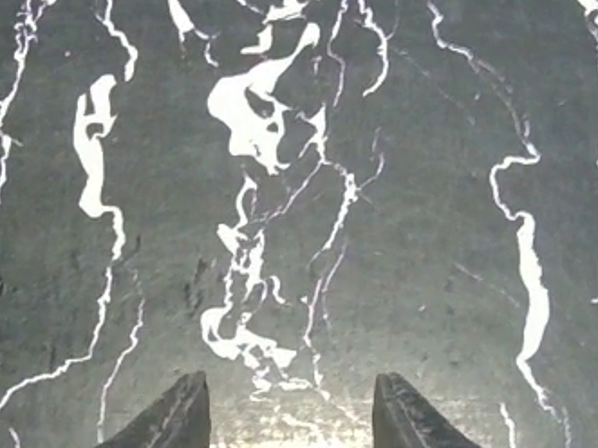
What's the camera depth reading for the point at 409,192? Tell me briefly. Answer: Estimated at 26.1 cm.
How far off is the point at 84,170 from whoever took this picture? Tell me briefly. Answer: I'd estimate 26.4 cm.
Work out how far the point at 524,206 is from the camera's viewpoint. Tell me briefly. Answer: Close to 25.8 cm.
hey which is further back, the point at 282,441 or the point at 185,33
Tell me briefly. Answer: I'd go with the point at 185,33.
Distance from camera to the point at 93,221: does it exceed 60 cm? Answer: nope
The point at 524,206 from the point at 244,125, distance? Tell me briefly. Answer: Around 9.7 cm.
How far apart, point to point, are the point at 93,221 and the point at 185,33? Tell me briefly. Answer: 7.7 cm or so.
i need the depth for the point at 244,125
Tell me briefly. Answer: The camera is 27.0 cm from the point at 244,125.
